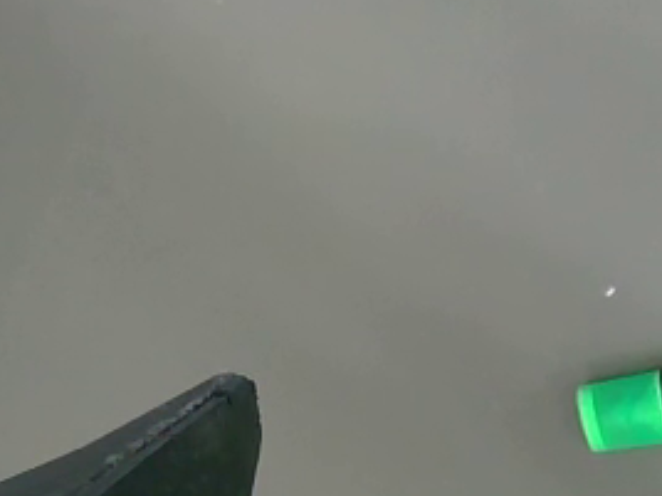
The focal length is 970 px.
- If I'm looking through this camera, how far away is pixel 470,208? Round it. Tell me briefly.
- Estimated at 0.37 metres.
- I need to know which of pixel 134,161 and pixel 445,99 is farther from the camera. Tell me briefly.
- Pixel 134,161, I'd say.
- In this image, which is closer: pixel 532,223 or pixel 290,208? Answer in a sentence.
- Pixel 532,223 is closer to the camera.
